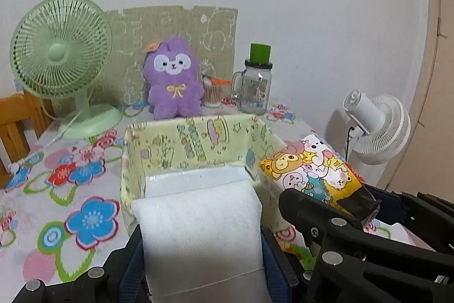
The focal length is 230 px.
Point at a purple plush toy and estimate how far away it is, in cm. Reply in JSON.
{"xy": [173, 81], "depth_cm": 49.7}
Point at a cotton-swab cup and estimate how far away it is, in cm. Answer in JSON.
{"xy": [211, 93], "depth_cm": 57.9}
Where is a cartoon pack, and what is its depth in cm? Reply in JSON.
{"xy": [313, 172], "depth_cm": 12.6}
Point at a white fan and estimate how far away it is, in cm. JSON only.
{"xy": [378, 128], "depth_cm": 60.5}
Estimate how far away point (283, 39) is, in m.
0.583
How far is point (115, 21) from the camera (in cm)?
47.1
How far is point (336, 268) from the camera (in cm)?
5.1
